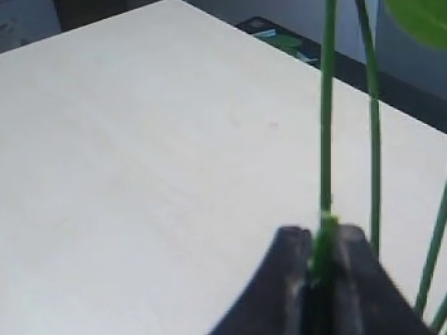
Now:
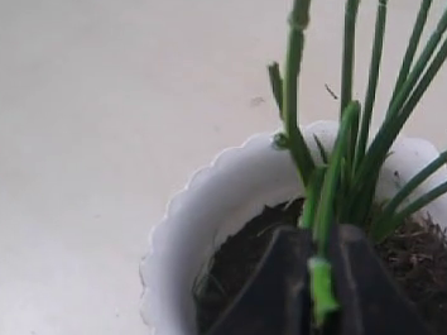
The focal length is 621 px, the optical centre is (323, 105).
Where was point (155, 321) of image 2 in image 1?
out of view
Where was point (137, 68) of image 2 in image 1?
[153, 227]
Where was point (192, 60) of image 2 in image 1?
[210, 219]
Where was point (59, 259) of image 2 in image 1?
out of view
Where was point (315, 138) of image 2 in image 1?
out of view
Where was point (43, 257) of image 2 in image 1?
out of view
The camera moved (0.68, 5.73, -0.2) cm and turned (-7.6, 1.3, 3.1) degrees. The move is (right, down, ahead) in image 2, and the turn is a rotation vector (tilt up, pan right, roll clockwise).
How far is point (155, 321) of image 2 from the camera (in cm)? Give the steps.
In image 1: out of view, so can't triangulate
Depth by eye ≈ 18.2 cm
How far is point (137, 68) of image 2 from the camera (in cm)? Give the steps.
In image 1: (153, 227)
Lens distortion: small
With the camera's turn undone = (153, 227) rotated by (7.6, -1.3, -3.1) degrees = (146, 153)
Shift in y = 153 - 68 = 85 px
Pixels from centre = 153 - 105 = 48 px
Depth = (focal length · move down - pixels from centre · move ahead) / shift = (621 · 5.73 - 48 · (-0.2)) / 85 = (3558.33 - (-9.6)) / 85 = 3567.93 / 85 = 42.0 cm
